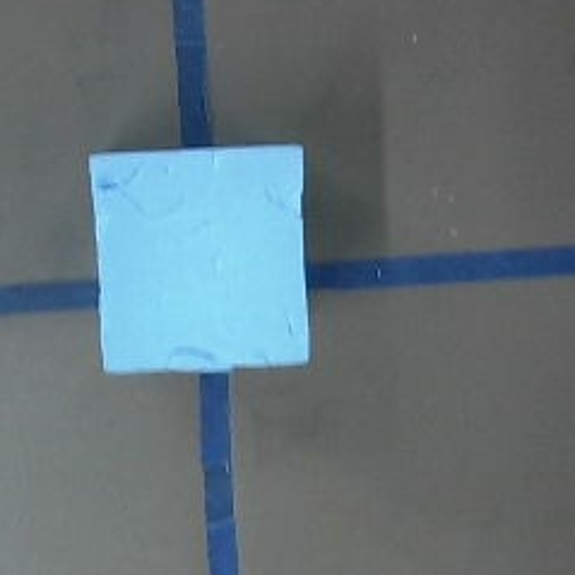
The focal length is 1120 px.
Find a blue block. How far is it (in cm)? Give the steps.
Location: (200, 232)
Edge pixels: (195, 149), (205, 370)
Size in the image = √((205 − 195)² + (370 − 149)²) = 221 px
Physical size ≈ 6.2 cm
Distance from the camera = focal length × physical size ÷ size in the image = 1120 × 6.2 ÷ 221 = 31.4 cm
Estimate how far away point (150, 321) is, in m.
0.316
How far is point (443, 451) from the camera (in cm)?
38.7
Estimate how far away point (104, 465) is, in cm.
38.7
